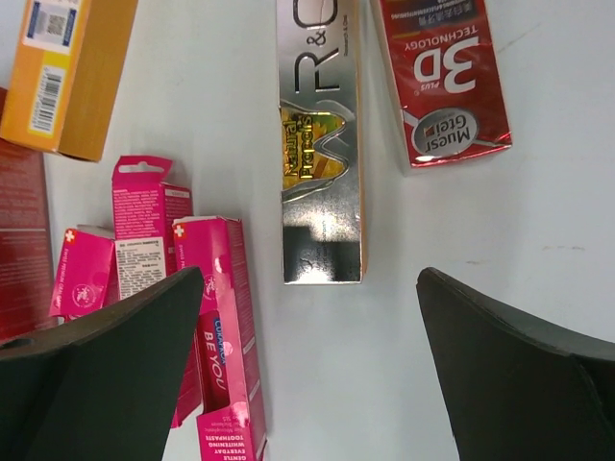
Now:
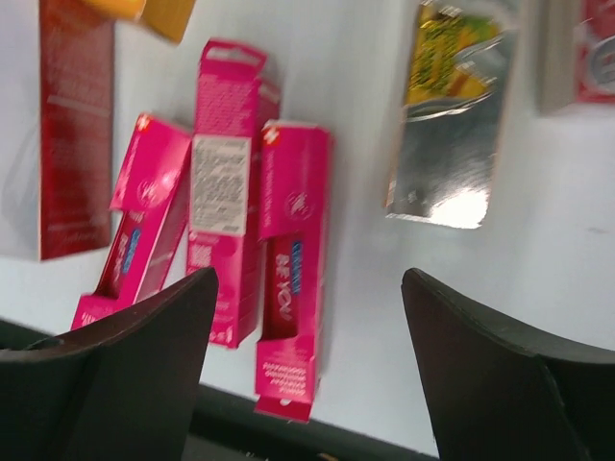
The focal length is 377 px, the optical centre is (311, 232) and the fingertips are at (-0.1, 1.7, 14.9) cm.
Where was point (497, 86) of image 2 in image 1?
[349, 165]
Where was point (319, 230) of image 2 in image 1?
[234, 306]
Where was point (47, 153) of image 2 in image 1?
out of view
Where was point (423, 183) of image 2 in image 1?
[308, 251]
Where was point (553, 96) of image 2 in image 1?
[404, 163]
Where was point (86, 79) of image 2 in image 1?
[18, 205]
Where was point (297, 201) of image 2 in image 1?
[210, 283]
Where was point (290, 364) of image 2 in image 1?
[229, 433]
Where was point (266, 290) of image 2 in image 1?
[202, 366]
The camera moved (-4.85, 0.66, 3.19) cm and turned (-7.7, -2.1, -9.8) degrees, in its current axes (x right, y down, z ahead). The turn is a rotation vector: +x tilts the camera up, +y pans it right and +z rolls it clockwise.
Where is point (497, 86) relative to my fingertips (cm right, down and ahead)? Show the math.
Same point in image 1: (349, 165)
Lens distortion: small
With the camera's turn undone = (349, 165) rotated by (7.7, 2.1, 9.8) degrees = (380, 120)
Disparity in x = 380 - 497 = -117 px
Pixels from centre = 380 - 311 = 69 px
Depth = (focal length * move right - pixels from centre * move ahead) / disparity = (377 * (-4.85) - 69 * 3.19) / (-117) = (-1828.45 - 220.11) / (-117) = -2048.56 / (-117) = 17.5 cm
Right of the camera = (x - centre x) * depth / focal length = (497 - 311) * 17.5 / 377 = 8.6 cm
Down from the camera = (y - centre y) * depth / focal length = (86 - 232) * 17.5 / 377 = -6.8 cm
From the fingertips = (right, down, depth) - fingertips = (8.6, -6.8, 17.5) - (-0.1, 1.7, 14.9) = (8.7, -8.5, 2.6) cm
Between the fingers? no
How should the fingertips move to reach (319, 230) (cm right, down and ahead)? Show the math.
Same point in image 1: (234, 306)
Lens distortion: small
With the camera's turn undone = (234, 306) rotated by (7.7, 2.1, 9.8) degrees = (242, 242)
Disparity in x = 242 - 319 = -77 px
Pixels from centre = 242 - 311 = -69 px
Depth = (focal length * move right - pixels from centre * move ahead) / disparity = (377 * (-4.85) - (-69) * 3.19) / (-77) = (-1828.45 - (-220.11)) / (-77) = -1608.34 / (-77) = 20.9 cm
Right of the camera = (x - centre x) * depth / focal length = (319 - 311) * 20.9 / 377 = 0.4 cm
Down from the camera = (y - centre y) * depth / focal length = (230 - 232) * 20.9 / 377 = -0.1 cm
From the fingertips = (right, down, depth) - fingertips = (0.4, -0.1, 20.9) - (-0.1, 1.7, 14.9) = (0.5, -1.8, 6.0) cm
Between the fingers? no
